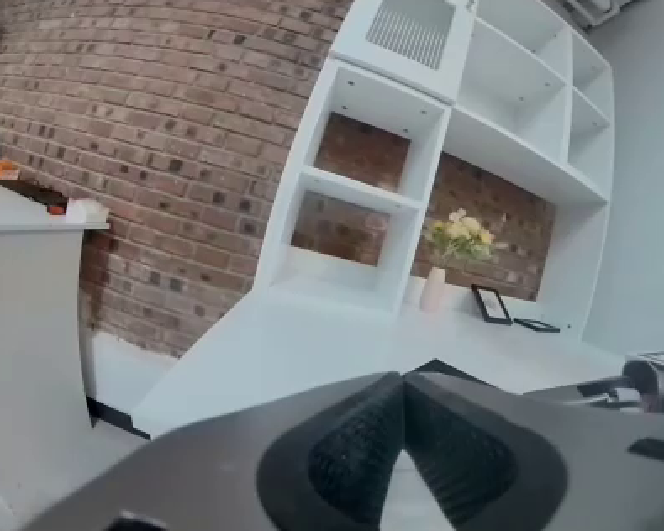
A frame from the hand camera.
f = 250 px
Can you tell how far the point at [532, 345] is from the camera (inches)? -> 18.9 in
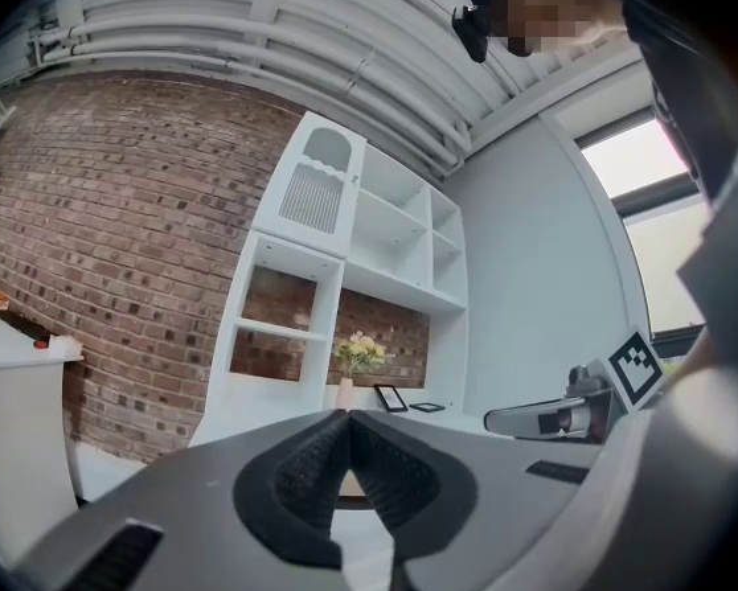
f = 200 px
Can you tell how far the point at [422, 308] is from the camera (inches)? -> 41.3 in
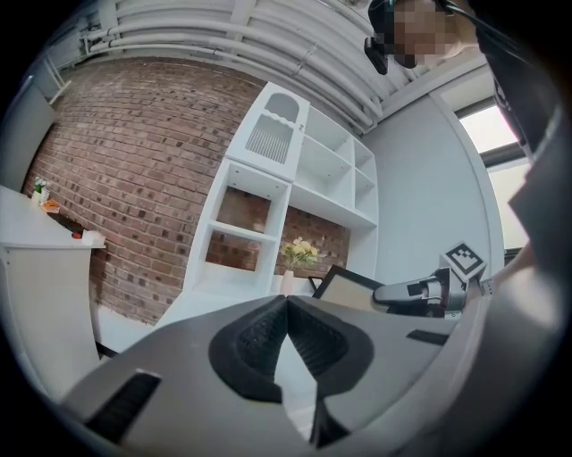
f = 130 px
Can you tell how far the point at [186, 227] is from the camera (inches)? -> 24.5 in
